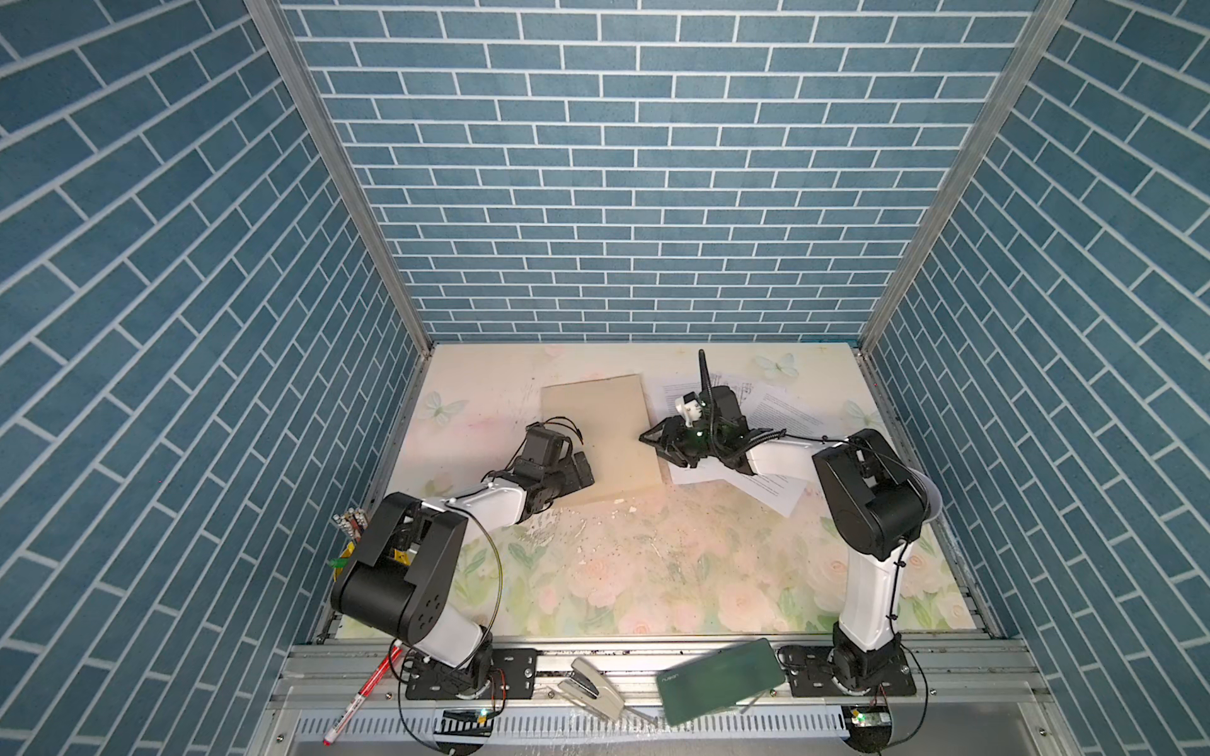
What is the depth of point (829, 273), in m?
1.115
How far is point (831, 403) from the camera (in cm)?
111.8
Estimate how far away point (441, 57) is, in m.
0.775
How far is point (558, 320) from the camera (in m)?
1.236
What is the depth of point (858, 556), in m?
0.552
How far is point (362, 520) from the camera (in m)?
0.746
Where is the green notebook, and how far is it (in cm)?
(703, 685), 73.8 cm
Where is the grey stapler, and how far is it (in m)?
(586, 684), 0.724 m
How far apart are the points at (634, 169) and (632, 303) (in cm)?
34.4
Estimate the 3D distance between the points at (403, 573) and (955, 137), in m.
1.147
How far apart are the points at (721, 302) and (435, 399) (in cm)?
74.6
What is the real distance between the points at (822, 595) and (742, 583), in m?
0.143
